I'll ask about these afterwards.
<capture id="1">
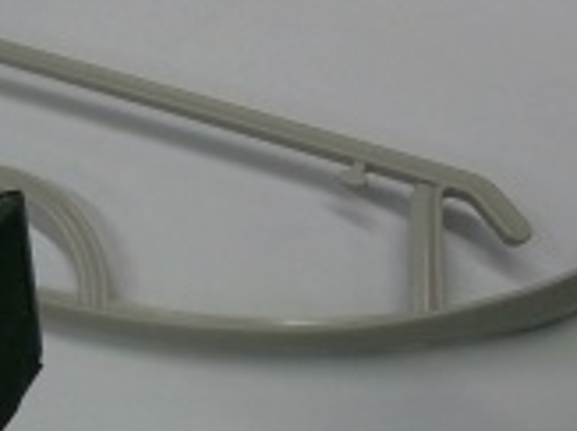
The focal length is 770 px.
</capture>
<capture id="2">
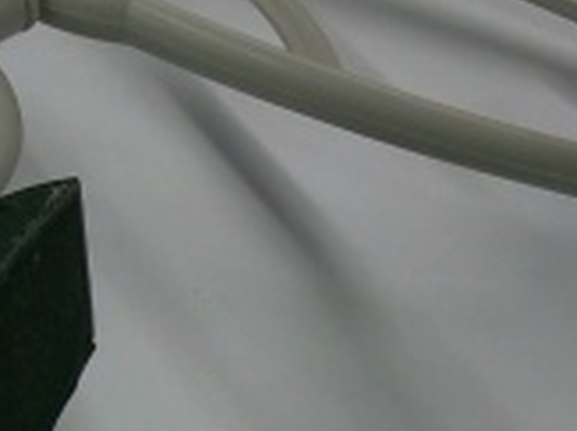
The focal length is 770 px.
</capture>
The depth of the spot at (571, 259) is 7.1 inches.
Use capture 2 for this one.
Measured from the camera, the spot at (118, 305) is 7.0 inches away.
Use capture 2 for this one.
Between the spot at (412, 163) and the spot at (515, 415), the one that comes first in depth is the spot at (515, 415).
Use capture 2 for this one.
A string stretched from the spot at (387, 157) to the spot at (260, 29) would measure 2.2 inches.
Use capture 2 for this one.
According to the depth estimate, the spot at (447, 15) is 8.8 inches from the camera.
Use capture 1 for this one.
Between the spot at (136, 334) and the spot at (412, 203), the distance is 3.9 inches.
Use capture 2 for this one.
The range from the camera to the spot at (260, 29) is 8.7 inches.
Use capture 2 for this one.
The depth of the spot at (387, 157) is 7.8 inches.
